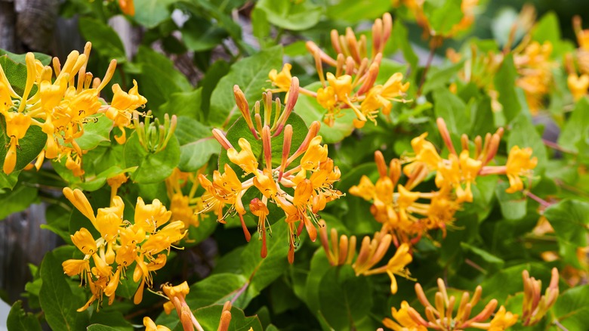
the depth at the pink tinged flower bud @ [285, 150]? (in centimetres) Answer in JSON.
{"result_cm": 43.2}

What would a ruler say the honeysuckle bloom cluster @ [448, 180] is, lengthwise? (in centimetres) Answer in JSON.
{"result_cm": 10.4}

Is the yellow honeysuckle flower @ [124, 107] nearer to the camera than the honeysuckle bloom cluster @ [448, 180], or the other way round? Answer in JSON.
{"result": "yellow honeysuckle flower"}

